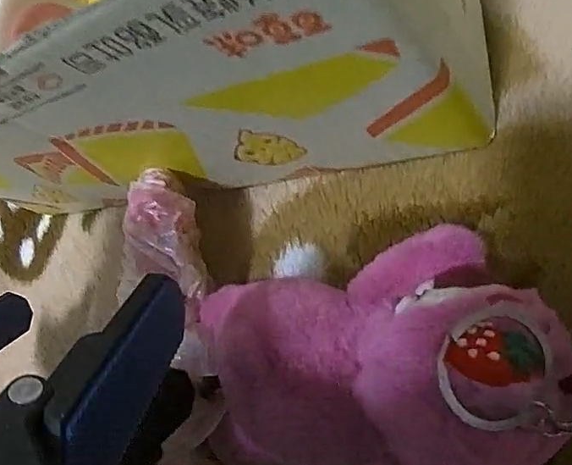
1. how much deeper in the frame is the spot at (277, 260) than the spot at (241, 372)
approximately 5.2 cm
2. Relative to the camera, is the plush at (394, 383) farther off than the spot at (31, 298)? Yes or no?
no
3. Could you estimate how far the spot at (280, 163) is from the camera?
approximately 16.9 cm
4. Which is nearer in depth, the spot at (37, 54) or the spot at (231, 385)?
the spot at (37, 54)
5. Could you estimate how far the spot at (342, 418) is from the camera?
approximately 11.8 cm
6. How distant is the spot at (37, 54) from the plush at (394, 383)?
approximately 10.4 cm
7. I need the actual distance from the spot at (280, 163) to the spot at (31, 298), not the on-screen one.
approximately 19.7 cm
